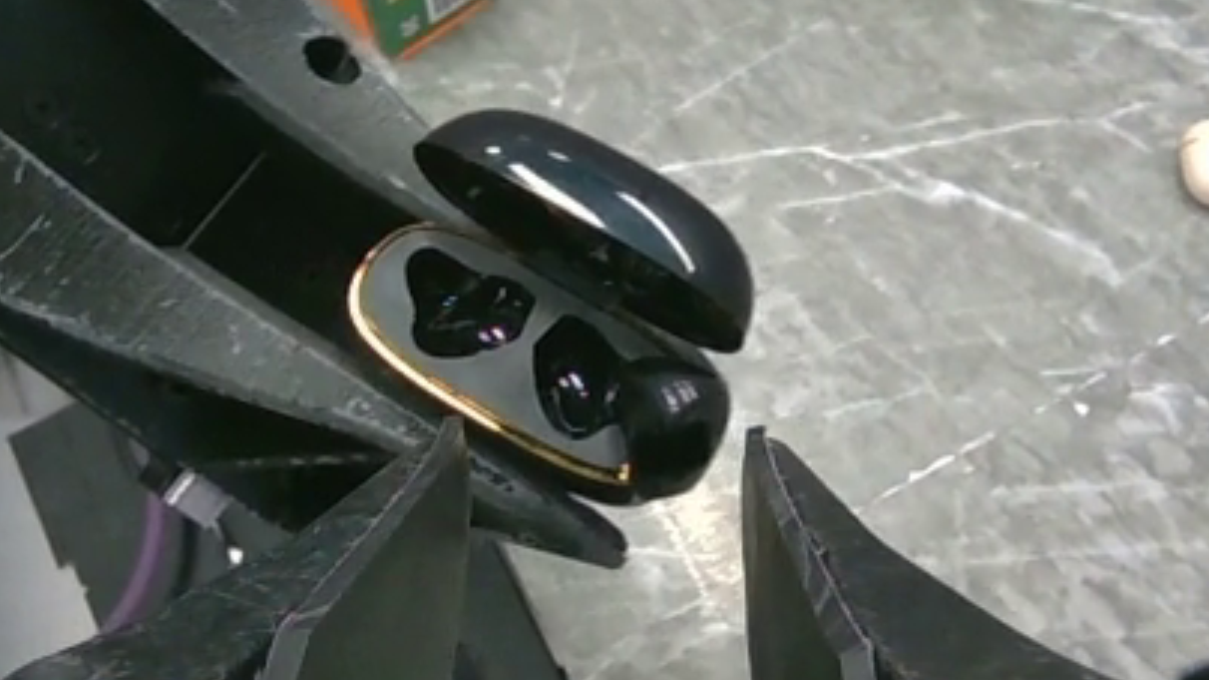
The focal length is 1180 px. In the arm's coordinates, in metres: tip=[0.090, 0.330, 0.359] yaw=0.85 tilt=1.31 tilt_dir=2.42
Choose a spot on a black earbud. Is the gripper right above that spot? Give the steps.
Black earbud: at (471, 310)
Where the gripper would land: (601, 492)
Gap right in the image ≈ -0.020 m
Gap up in the image ≈ 0.027 m
Image right, in the arm's axes = (cos(yaw), sin(yaw)) = (cos(0.85), sin(0.85)) = (0.660, 0.751)
Image up, in the arm's axes = (-sin(yaw), cos(yaw)) = (-0.751, 0.660)
Move = gap right × image right + gap up × image up = -0.020 × (0.660, 0.751) + 0.027 × (-0.751, 0.660) = (-0.033, 0.003) m
New position = tip + move = (0.090, 0.330) + (-0.033, 0.003) = (0.057, 0.333) m
Distance to move = √((-0.033)² + 0.003²) = 0.033 m
Lined up (within 0.02 m)? 0.033 ≥ 0.02, so no
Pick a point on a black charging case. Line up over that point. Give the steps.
Black charging case: at (564, 325)
Where the gripper would land: (601, 492)
Gap right in the image ≈ -0.006 m
Gap up in the image ≈ 0.024 m
Image right, in the arm's axes = (cos(yaw), sin(yaw)) = (cos(0.85), sin(0.85)) = (0.660, 0.751)
Image up, in the arm's axes = (-sin(yaw), cos(yaw)) = (-0.751, 0.660)
Move = gap right × image right + gap up × image up = -0.006 × (0.660, 0.751) + 0.024 × (-0.751, 0.660) = (-0.022, 0.011) m
New position = tip + move = (0.090, 0.330) + (-0.022, 0.011) = (0.068, 0.341) m
Distance to move = √((-0.022)² + 0.011²) = 0.025 m
Already lined up (within 0.02 m)? 0.025 ≥ 0.02, so no
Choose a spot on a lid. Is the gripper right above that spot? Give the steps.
Lid: at (582, 211)
Where the gripper would land: (601, 492)
Gap right in the image ≈ -0.003 m
Gap up in the image ≈ 0.032 m
Image right, in the arm's axes = (cos(yaw), sin(yaw)) = (cos(0.85), sin(0.85)) = (0.660, 0.751)
Image up, in the arm's axes = (-sin(yaw), cos(yaw)) = (-0.751, 0.660)
Move = gap right × image right + gap up × image up = -0.003 × (0.660, 0.751) + 0.032 × (-0.751, 0.660) = (-0.026, 0.019) m
New position = tip + move = (0.090, 0.330) + (-0.026, 0.019) = (0.064, 0.349) m
Distance to move = √((-0.026)² + 0.019²) = 0.032 m
Lined up (within 0.02 m)? 0.032 ≥ 0.02, so no
